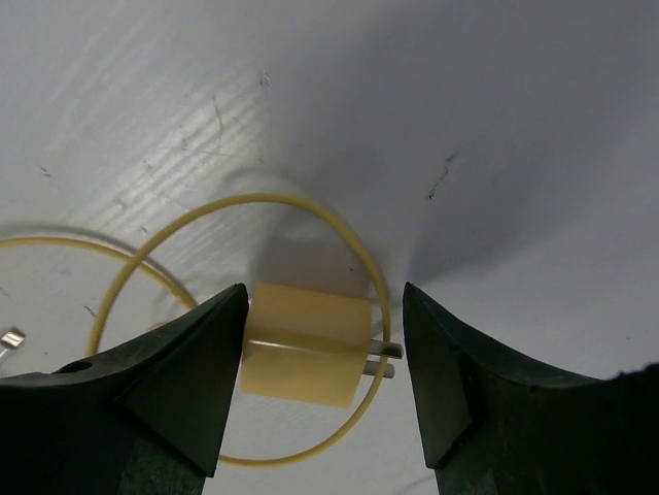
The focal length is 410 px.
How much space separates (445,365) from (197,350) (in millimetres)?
58

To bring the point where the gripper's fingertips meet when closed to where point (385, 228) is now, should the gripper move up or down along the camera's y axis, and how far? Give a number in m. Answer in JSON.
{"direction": "up", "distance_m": 0.025}

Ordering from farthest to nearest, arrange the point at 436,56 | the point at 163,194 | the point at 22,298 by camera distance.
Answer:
the point at 22,298
the point at 163,194
the point at 436,56

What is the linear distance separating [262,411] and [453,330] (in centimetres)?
12.9

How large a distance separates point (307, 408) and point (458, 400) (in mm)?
129

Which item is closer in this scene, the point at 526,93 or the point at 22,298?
the point at 526,93

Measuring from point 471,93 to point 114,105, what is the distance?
0.114m

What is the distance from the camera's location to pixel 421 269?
154 millimetres

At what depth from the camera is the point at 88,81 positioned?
127 millimetres

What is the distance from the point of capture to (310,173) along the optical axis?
0.138 meters

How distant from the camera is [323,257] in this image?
0.502 feet

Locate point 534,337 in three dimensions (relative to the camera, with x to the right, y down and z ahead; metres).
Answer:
(0.082, 0.038, 0.167)

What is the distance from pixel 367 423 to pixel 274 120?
14.6cm

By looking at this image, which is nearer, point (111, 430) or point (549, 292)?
point (111, 430)

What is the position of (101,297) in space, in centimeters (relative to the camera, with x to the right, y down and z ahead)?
(-9.7, 2.1, 16.5)

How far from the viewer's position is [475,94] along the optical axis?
0.125 m

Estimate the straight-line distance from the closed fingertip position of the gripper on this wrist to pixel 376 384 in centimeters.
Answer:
4.7

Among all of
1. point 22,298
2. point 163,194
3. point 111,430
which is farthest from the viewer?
point 22,298

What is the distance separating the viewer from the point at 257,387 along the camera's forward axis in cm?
14.2

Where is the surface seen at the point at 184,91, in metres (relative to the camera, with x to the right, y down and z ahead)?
(-0.048, -0.049, 0.127)

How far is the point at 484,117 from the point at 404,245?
5.1 cm

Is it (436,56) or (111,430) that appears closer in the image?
(111,430)

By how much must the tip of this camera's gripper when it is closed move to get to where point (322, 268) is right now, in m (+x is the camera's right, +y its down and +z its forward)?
(0.000, -0.010, 0.006)

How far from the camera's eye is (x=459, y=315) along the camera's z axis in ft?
0.536

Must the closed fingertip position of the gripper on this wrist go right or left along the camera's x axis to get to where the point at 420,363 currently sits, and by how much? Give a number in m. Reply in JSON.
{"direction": "right", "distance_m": 0.029}

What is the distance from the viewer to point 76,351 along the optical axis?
0.180m

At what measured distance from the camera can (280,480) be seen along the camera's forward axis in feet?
0.714
